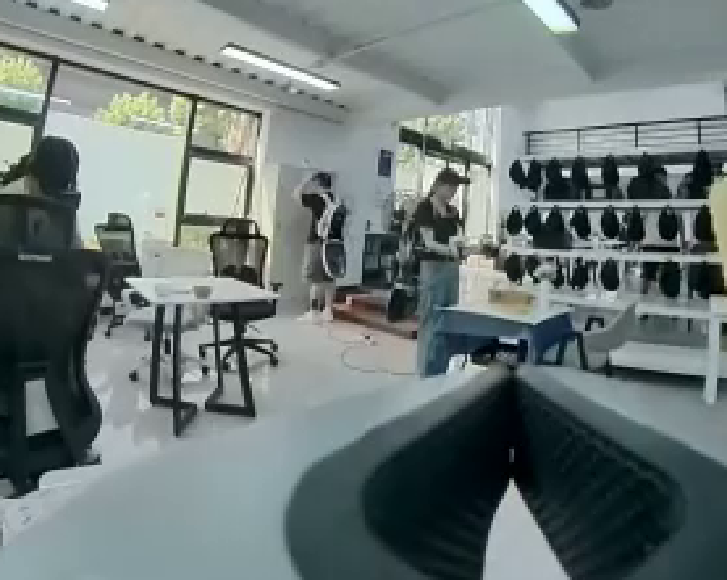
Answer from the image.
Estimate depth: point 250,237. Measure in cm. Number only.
361.7
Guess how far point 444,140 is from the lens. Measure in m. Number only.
5.138
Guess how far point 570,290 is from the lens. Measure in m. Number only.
2.849
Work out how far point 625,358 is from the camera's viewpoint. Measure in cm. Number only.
272.7
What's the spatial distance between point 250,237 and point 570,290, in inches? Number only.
107.8
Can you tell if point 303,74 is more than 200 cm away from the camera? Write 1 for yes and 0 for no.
1
